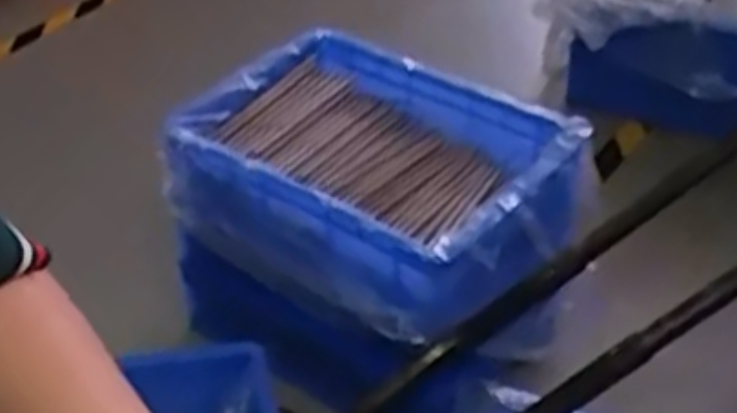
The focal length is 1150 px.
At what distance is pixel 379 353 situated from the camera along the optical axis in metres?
1.238

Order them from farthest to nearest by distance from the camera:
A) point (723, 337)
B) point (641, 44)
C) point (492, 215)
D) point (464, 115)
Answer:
point (641, 44) → point (723, 337) → point (464, 115) → point (492, 215)

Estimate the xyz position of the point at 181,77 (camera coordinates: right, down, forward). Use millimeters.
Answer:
(-344, -237, 2104)

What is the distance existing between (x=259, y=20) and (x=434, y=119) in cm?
82.7

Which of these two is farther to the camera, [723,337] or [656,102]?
[656,102]

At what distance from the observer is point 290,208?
4.008ft

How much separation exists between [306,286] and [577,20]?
68.0cm

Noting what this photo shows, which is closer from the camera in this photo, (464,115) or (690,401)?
(464,115)

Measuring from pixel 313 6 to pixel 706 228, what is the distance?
0.901 m

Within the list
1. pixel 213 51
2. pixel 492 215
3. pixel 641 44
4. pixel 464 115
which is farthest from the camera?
pixel 213 51

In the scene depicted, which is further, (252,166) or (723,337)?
(723,337)

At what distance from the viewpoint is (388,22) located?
7.681 ft

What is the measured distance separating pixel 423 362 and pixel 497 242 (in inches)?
6.01

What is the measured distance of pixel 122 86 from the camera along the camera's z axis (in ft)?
6.826

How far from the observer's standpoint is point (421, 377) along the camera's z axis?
47.85 inches

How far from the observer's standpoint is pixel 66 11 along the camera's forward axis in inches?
80.66

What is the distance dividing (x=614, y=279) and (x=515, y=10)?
1128 mm

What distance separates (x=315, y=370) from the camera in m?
1.267

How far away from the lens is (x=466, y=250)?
3.775 ft

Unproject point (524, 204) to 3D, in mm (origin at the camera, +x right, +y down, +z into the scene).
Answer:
(162, -2, 1194)

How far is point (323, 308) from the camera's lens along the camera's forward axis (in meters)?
1.242

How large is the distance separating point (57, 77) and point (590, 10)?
957 millimetres

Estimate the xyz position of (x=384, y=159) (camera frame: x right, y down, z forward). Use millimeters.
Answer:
(19, -56, 1356)
